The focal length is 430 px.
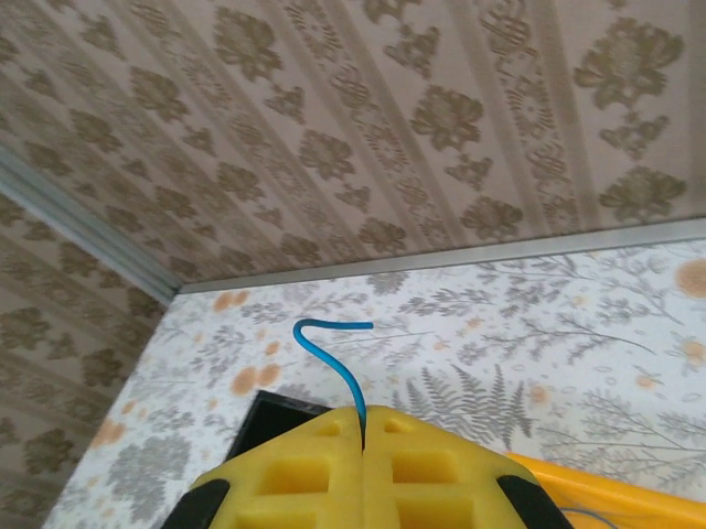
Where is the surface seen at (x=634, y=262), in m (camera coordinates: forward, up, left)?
(0.387, 0.001, -0.253)

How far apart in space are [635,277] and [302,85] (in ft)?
1.15

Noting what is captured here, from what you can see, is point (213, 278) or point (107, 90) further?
point (213, 278)

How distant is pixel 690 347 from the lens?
325 mm

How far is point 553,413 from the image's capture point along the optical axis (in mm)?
346

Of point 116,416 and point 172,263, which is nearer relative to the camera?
point 116,416

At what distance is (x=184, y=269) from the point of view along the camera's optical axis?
2.630 ft

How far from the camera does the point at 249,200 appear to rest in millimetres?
575

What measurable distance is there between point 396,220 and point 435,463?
1.523 feet

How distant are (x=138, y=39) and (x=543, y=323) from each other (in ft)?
1.55

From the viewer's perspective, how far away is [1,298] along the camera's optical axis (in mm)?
635

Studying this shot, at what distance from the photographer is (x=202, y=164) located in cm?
54.2

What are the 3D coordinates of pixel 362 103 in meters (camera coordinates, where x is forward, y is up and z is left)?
(0.405, 0.152, -0.006)

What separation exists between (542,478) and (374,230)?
35.5 centimetres

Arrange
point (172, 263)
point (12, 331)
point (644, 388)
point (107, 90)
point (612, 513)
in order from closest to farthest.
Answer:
1. point (612, 513)
2. point (644, 388)
3. point (107, 90)
4. point (12, 331)
5. point (172, 263)

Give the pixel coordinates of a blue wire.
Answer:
(332, 325)

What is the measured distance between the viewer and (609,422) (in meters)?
0.32

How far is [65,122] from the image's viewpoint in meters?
0.55
